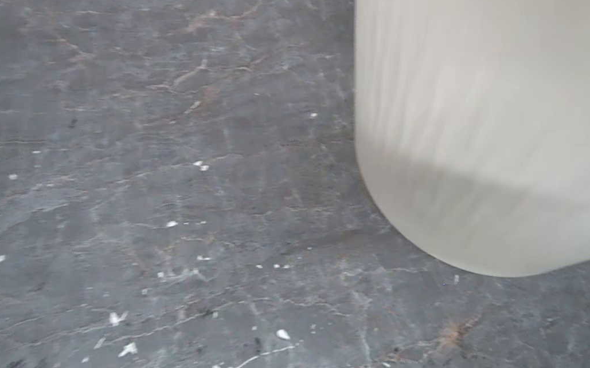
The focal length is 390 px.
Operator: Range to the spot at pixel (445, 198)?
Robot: 0.202 m.
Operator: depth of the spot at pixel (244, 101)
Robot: 0.362 m.
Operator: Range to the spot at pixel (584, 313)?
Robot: 0.269 m.
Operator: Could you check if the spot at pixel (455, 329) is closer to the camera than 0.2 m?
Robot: Nope.
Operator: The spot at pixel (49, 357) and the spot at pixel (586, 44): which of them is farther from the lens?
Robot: The spot at pixel (49, 357).
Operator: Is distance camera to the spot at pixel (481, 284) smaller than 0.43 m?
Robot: Yep.
